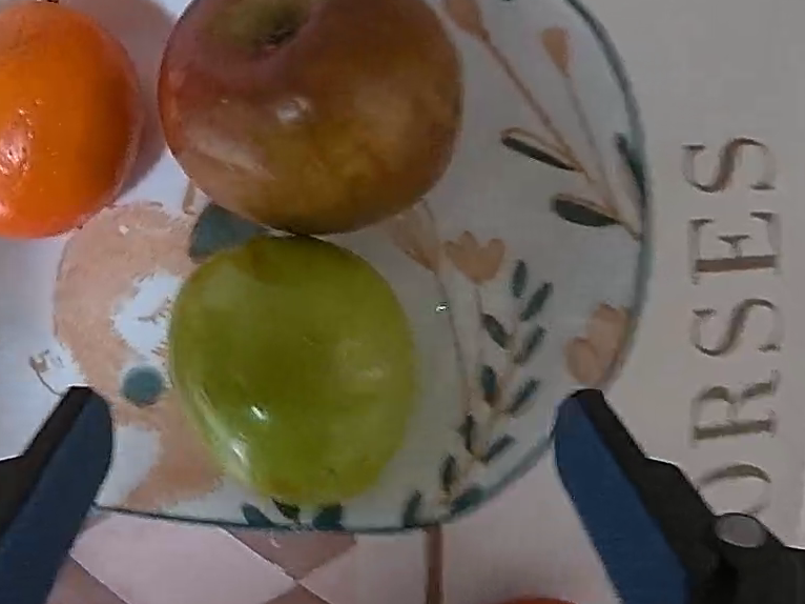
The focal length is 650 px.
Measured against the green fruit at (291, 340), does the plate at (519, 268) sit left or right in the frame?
Right.
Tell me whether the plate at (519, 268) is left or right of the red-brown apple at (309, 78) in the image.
Right.
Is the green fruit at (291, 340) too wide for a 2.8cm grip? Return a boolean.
True
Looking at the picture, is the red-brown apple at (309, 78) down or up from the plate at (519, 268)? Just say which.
Up.
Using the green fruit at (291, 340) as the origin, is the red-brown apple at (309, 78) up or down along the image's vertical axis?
Up.
